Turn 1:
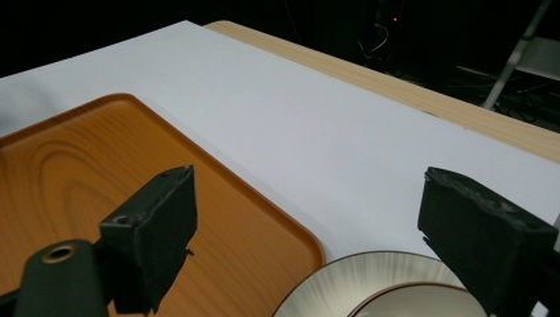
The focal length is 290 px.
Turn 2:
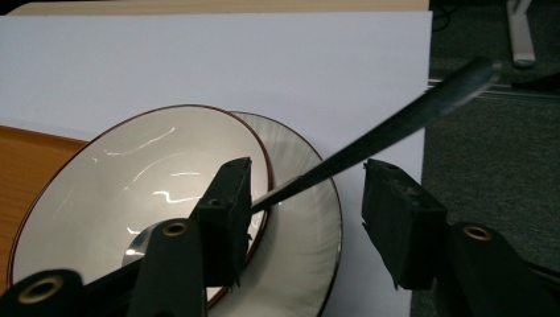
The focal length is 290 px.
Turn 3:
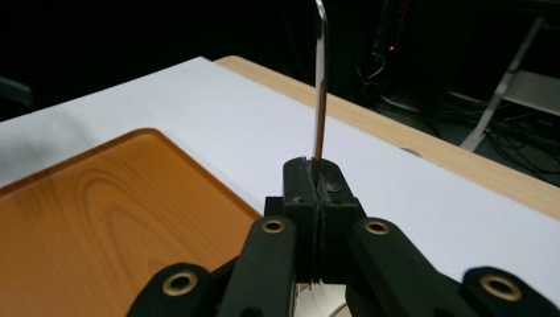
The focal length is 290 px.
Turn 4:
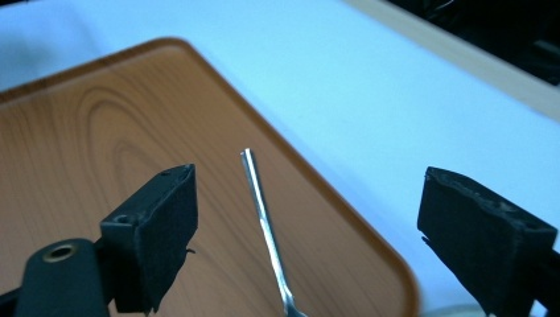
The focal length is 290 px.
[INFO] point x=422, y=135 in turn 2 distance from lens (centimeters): 20.9
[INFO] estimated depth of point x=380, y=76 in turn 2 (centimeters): 25.1
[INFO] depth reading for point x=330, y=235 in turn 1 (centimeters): 24.5
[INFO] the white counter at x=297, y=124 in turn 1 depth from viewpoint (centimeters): 35.8
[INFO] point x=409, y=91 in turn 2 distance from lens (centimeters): 23.6
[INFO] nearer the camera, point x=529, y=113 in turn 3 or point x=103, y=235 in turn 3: point x=103, y=235 in turn 3
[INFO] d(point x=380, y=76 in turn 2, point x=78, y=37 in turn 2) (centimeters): 43.4
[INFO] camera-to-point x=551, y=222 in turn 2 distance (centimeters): 80.6
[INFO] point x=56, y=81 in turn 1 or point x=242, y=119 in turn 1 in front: point x=242, y=119 in turn 1
